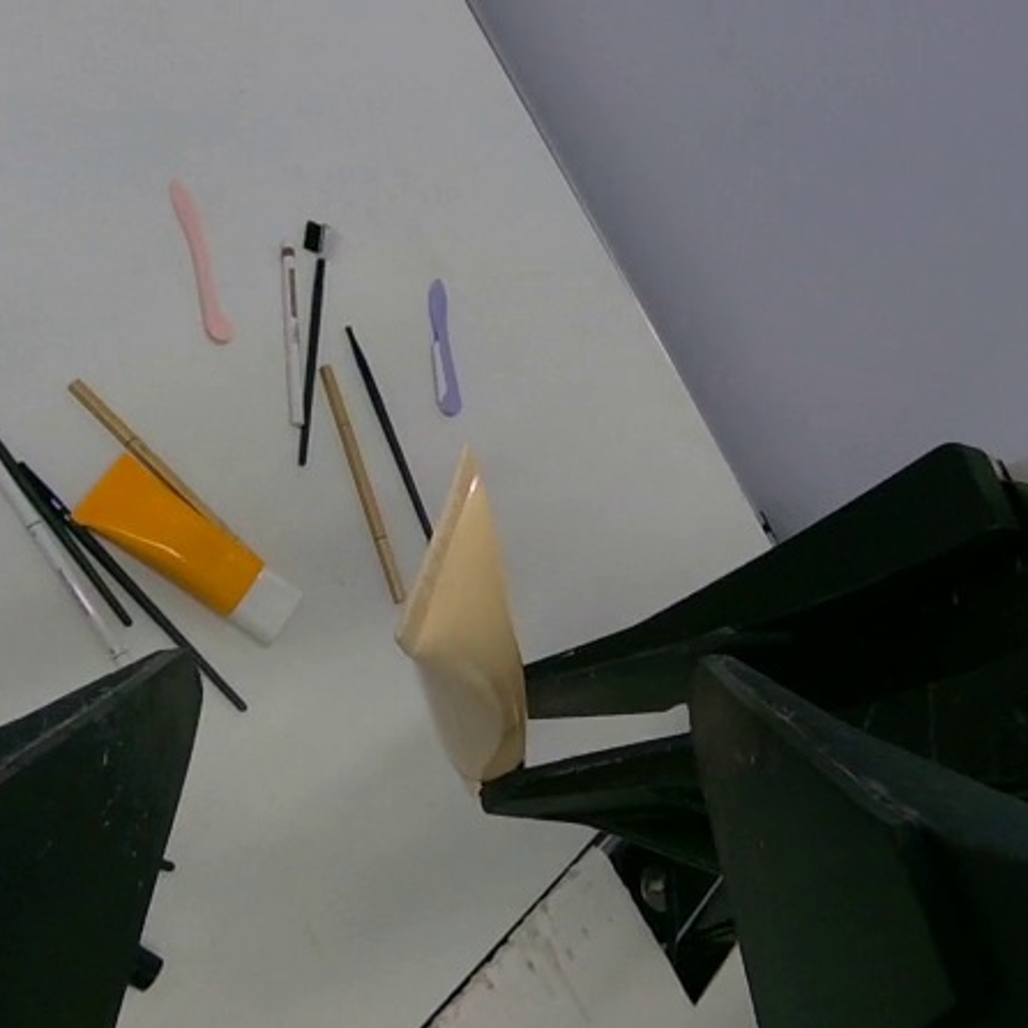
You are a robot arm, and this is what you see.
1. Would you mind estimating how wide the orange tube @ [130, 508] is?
Approx. 1.4 inches
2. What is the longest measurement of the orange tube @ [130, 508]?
Approx. 4.5 inches
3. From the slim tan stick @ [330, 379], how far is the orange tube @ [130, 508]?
Approx. 6.2 inches
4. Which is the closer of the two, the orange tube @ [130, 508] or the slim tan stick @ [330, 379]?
The orange tube
